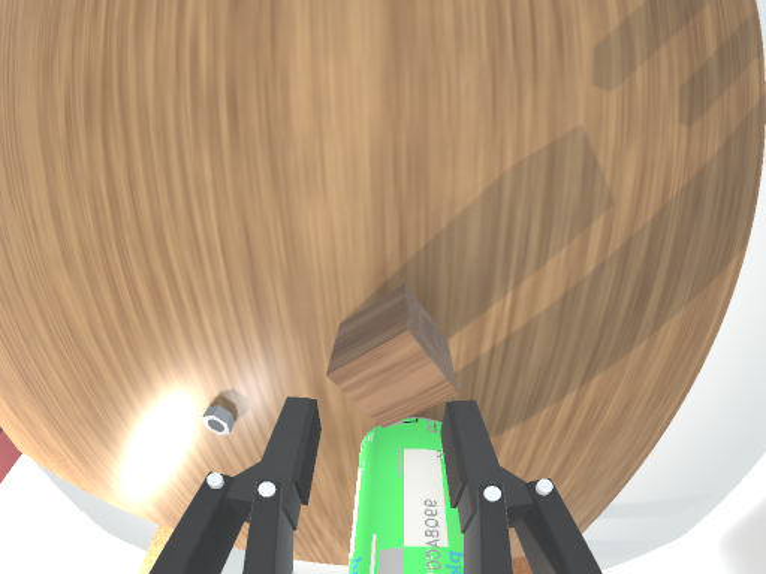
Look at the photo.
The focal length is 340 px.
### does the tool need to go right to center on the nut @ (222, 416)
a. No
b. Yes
a. No

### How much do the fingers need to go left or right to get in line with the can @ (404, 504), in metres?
0.011 m to the right

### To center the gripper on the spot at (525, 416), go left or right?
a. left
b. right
b. right

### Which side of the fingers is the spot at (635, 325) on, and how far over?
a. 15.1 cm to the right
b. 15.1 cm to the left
a. 15.1 cm to the right

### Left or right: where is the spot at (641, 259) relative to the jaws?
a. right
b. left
a. right

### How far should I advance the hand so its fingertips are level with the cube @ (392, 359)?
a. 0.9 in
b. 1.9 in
a. 0.9 in

